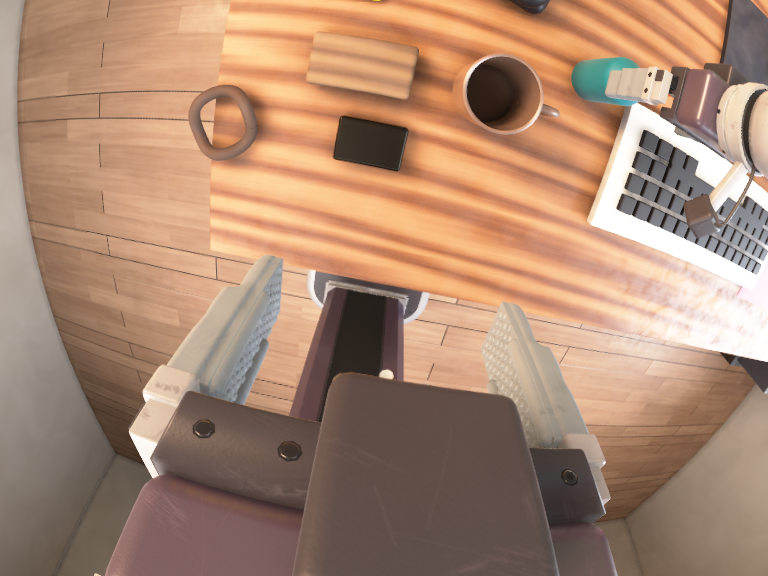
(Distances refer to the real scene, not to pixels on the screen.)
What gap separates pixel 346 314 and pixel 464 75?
2.534 ft

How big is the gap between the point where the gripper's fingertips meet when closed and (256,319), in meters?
0.063

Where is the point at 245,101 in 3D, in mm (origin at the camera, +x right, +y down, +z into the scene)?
(-179, -242, 406)

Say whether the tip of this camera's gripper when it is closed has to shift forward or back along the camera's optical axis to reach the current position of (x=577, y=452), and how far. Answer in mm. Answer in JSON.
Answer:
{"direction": "back", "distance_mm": 84}

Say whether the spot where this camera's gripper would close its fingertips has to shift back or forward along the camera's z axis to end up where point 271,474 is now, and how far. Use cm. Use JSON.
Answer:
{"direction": "back", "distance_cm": 10.0}

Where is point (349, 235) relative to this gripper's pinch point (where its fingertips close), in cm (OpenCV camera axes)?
(-5.2, -8.5, 36.8)

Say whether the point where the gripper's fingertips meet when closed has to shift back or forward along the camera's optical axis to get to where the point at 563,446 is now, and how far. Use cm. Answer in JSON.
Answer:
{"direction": "back", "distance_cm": 7.0}

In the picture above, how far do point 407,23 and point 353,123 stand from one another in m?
0.152

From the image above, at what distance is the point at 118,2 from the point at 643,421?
3.563m

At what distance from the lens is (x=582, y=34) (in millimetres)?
356

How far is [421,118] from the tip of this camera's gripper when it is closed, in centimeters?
36.4

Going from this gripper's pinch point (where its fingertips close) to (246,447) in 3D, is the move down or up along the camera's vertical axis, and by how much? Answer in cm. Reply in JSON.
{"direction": "down", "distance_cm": 2.2}

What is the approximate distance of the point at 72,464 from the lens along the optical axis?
1796mm

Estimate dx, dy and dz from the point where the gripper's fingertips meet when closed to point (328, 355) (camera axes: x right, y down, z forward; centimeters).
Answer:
(-13.6, 15.5, 70.2)

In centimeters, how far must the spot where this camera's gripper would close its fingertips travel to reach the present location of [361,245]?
38.3

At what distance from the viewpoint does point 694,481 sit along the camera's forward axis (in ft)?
6.789

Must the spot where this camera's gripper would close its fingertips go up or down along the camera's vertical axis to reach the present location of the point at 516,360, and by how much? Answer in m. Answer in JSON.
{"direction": "down", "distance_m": 0.018}

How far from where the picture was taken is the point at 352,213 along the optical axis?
20.02 inches

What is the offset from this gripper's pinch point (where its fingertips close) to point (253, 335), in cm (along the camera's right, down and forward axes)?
(-4.7, 0.8, -3.9)

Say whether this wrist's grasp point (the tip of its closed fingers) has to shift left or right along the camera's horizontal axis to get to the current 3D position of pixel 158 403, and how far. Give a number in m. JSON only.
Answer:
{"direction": "left", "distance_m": 0.057}
